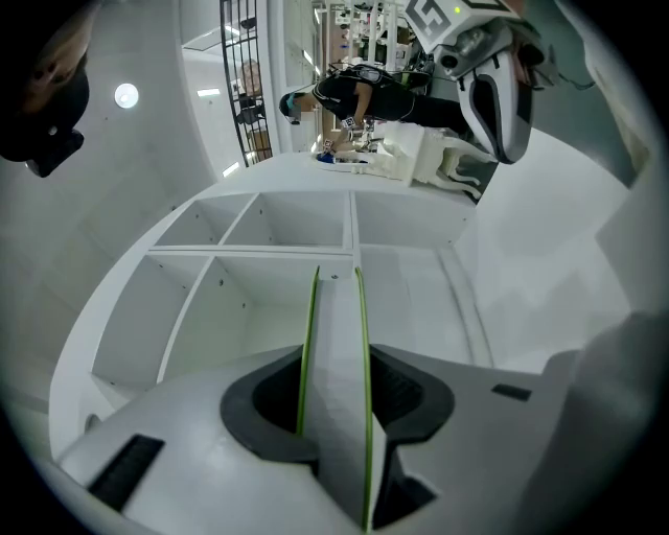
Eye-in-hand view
Query: camera to the book @ (336,344) distance pls
Report lengths in cm.
Result: ~8.8 centimeters
Query: Which is nearest the camera out of the point at (251,340) and the point at (335,275)?
Result: the point at (335,275)
Query: Could you estimate how far the point at (237,198) is from the camera in cm?
Result: ~50.6 centimeters
Query: Compare the point at (224,264) with the point at (387,190): which one is closer to the camera?
Result: the point at (224,264)
